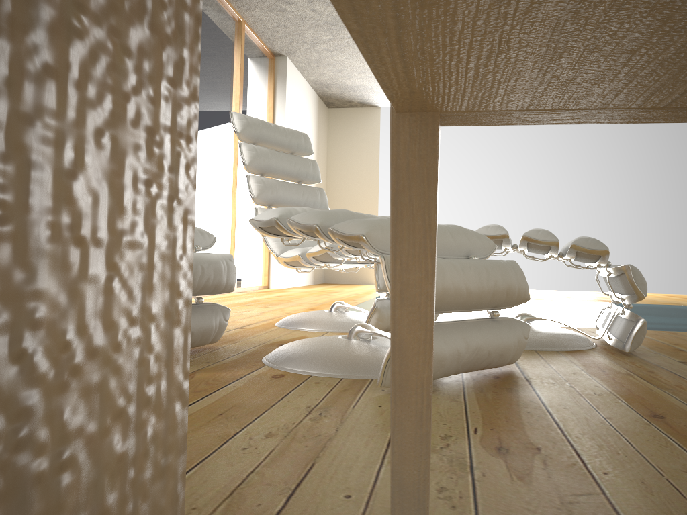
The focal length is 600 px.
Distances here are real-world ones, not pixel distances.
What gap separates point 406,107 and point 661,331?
283 centimetres

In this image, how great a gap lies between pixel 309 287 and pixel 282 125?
5.97 feet

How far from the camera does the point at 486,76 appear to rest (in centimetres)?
34

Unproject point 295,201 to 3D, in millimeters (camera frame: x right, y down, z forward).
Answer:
(-232, -267, 2841)

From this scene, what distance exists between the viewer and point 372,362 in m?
1.51

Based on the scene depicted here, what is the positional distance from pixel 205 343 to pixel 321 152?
6345 millimetres

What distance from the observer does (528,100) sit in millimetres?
382

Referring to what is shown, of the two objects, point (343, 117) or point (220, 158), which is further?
point (343, 117)

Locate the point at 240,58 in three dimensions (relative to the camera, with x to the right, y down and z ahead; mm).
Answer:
(-919, -1772, 5237)

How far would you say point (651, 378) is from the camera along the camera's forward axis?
5.13 feet

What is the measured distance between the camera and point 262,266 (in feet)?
19.9

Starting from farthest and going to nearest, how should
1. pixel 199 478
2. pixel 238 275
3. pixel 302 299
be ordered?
pixel 238 275 > pixel 302 299 > pixel 199 478

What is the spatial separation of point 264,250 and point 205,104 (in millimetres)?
1909

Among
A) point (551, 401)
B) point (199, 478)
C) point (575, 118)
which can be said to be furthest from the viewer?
point (551, 401)

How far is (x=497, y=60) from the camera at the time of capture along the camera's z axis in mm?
310

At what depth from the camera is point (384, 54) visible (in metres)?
0.30

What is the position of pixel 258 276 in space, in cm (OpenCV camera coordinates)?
(-85, 19, 596)

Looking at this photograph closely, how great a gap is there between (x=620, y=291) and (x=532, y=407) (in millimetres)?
1075

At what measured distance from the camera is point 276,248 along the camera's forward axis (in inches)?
101

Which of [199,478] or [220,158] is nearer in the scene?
[199,478]

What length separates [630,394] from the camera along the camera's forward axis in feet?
4.45

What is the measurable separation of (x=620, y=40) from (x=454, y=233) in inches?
52.4

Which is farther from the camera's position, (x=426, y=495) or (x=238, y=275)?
(x=238, y=275)
